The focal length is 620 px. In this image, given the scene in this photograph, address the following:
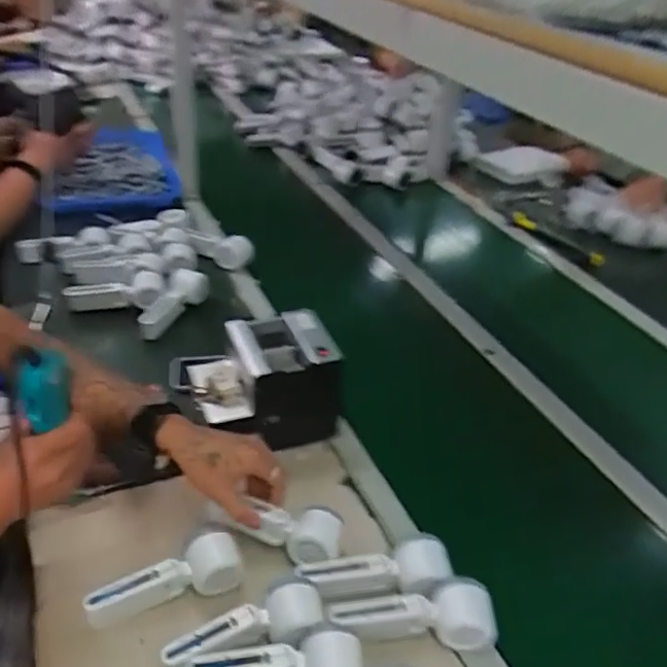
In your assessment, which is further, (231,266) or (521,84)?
(231,266)

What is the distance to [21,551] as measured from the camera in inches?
29.54

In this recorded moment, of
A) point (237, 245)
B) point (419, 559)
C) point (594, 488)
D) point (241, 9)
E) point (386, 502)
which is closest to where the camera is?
point (419, 559)

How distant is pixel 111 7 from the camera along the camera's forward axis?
2.080m

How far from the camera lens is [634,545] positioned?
4.479ft

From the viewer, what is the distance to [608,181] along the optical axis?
156.6 cm

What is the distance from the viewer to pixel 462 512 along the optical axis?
1441 millimetres

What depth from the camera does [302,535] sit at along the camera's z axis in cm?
67.5

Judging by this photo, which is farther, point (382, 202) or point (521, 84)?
point (382, 202)

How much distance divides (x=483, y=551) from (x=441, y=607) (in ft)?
2.956

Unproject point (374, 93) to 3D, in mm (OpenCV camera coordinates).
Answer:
(105, -639, 1732)

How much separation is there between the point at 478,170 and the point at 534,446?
0.677 m

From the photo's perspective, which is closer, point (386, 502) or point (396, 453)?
point (386, 502)

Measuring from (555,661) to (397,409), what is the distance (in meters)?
0.700

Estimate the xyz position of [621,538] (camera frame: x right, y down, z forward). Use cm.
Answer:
(62.4, 44.9, 137.1)

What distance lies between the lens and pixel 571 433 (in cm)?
93.4

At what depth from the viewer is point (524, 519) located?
1428 mm

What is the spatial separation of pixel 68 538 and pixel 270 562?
236mm

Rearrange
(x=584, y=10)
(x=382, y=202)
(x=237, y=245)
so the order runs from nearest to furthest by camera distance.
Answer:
(x=584, y=10), (x=237, y=245), (x=382, y=202)

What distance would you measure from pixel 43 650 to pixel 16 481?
0.183 metres

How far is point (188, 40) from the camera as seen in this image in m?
1.878

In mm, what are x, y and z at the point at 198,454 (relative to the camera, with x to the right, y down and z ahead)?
(-151, 135, 675)

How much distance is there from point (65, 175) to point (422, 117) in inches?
35.10
